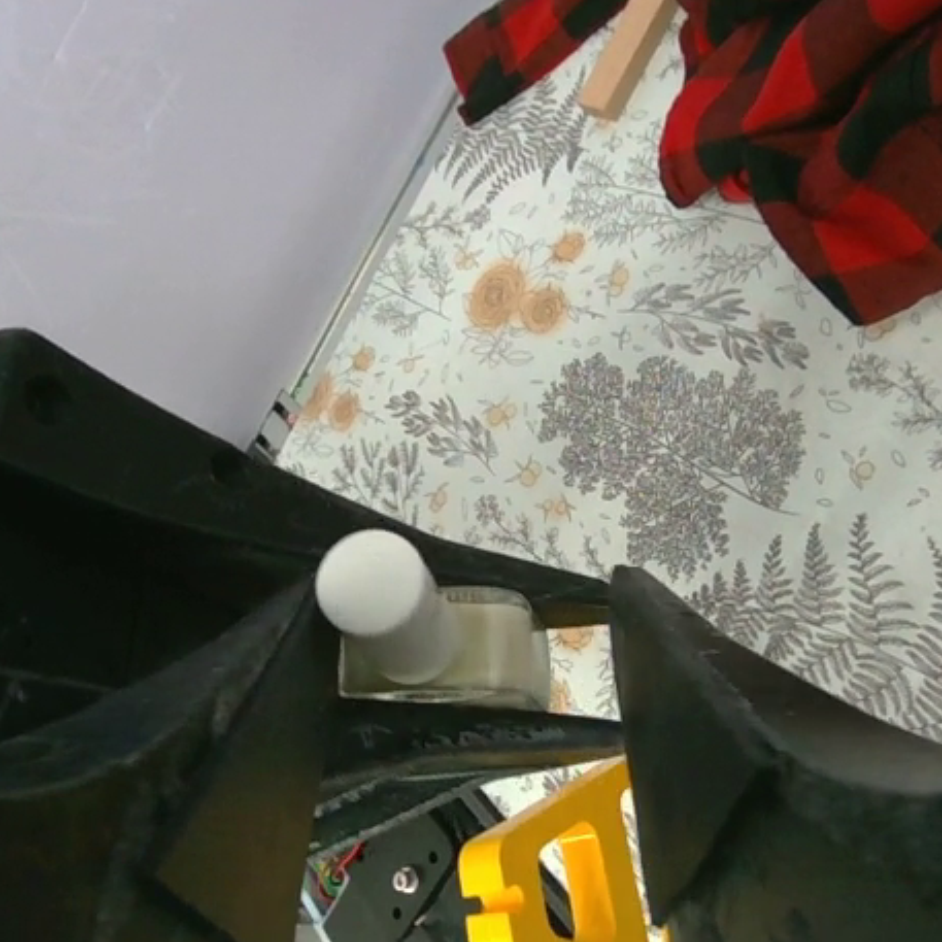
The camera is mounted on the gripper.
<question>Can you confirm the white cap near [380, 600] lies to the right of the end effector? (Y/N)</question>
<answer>N</answer>
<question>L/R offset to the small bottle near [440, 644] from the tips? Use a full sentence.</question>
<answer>Lining my fingers up with the small bottle near [440, 644] takes a sideways move of 0.005m left.</answer>
